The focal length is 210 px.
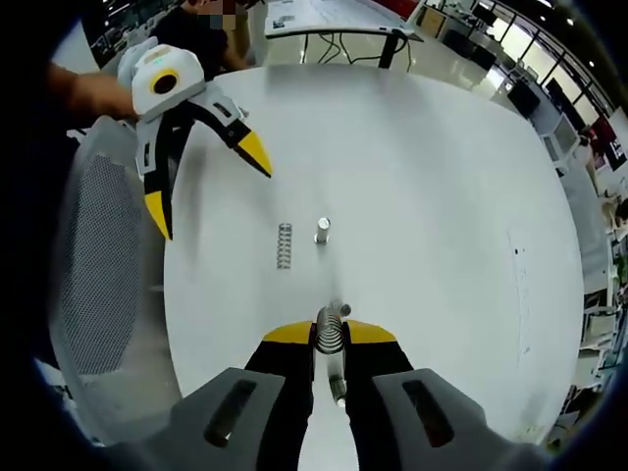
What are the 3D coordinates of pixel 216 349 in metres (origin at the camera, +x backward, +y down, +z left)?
(-0.195, 0.141, 0.126)

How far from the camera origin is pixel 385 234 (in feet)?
0.831

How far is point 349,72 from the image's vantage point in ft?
1.211

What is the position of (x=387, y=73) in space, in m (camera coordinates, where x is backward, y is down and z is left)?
(-0.384, -0.388, -0.158)

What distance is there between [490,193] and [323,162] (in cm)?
31.7

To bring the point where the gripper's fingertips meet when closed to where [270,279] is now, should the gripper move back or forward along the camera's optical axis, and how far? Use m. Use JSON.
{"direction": "forward", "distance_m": 0.102}

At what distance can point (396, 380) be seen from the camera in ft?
0.170

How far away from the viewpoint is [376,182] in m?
0.277

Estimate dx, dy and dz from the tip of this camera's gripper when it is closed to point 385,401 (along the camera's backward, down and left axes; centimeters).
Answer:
(8.3, -1.4, -1.4)

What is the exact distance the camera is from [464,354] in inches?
8.14

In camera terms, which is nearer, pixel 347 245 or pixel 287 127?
pixel 347 245

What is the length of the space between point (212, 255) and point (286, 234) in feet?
0.318

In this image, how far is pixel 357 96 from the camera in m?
0.337

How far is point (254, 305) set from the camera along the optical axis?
0.216 metres

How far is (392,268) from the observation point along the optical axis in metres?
0.241

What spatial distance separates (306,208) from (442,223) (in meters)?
0.193

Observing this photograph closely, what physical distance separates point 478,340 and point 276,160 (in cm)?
40.2

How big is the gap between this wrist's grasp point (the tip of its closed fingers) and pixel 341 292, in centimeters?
10.4

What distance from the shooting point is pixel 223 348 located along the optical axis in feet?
0.644

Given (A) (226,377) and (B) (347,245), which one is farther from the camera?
(B) (347,245)

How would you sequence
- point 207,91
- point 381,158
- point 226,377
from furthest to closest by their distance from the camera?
point 381,158 > point 207,91 > point 226,377

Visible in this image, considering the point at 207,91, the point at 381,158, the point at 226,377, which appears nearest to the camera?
the point at 226,377

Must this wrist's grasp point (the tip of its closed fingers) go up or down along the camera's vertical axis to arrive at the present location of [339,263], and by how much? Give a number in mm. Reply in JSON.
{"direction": "up", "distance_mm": 25}

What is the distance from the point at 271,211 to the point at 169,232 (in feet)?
0.417

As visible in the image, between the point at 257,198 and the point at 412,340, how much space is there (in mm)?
265

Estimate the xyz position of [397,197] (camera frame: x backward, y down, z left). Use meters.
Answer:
(-0.271, -0.046, -0.104)

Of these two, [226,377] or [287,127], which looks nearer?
[226,377]
